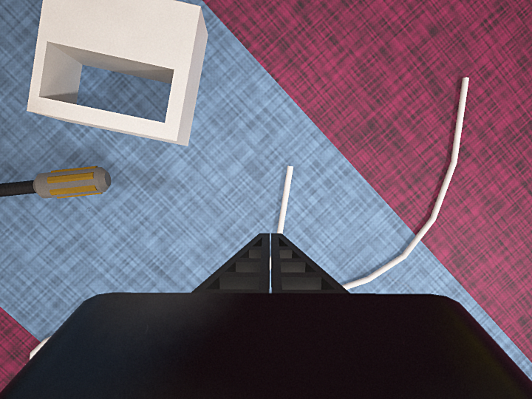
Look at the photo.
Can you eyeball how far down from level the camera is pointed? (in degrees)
84 degrees.

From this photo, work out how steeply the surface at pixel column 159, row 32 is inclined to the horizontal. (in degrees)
0 degrees.

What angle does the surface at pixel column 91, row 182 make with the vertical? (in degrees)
83 degrees.

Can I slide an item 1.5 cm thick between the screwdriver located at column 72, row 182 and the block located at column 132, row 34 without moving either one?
Yes.

